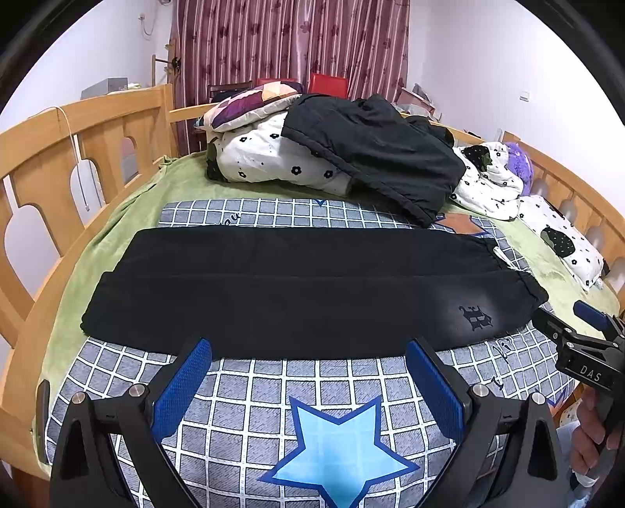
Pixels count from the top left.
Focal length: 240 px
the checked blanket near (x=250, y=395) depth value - 25.6 cm.
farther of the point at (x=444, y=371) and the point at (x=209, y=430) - The point at (x=209, y=430).
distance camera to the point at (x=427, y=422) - 23.3 cm.
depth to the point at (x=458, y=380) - 7.2 cm.
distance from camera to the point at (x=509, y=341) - 32.3 cm.
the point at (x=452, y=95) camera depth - 142.5 cm.
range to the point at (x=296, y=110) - 55.0 cm.
